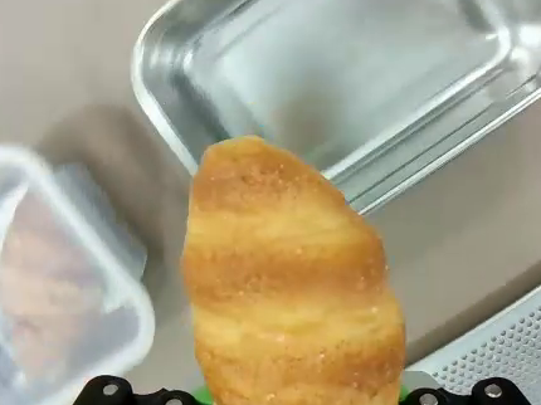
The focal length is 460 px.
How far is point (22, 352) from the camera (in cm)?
28.1
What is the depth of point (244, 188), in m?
0.093
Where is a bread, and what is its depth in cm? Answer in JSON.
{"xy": [300, 331], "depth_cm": 8.6}
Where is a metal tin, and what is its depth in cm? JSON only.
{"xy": [370, 35], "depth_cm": 23.0}
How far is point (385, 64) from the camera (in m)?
0.235
